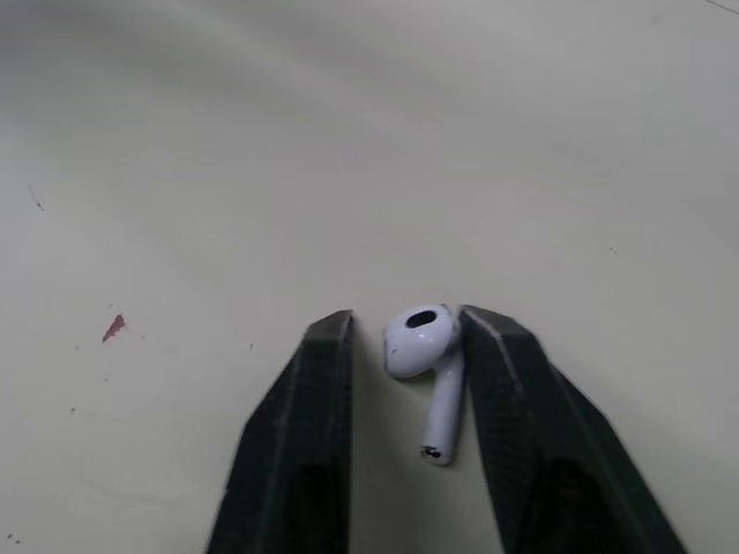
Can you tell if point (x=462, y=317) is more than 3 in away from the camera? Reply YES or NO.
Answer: YES
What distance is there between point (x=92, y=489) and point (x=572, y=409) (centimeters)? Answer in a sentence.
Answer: As the crow flies, point (x=92, y=489) to point (x=572, y=409) is 9.0 cm.
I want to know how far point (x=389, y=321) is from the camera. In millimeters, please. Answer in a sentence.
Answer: In this image, the depth of point (x=389, y=321) is roughly 98 mm.
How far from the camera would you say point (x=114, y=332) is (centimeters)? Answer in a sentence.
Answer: The range from the camera to point (x=114, y=332) is 10.6 cm.
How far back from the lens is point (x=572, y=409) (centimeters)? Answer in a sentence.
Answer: The distance from the camera to point (x=572, y=409) is 6.6 cm.
